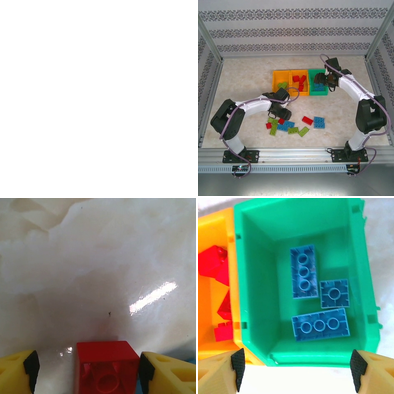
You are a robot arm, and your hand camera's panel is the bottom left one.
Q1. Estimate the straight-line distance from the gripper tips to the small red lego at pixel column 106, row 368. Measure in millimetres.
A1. About 12 millimeters

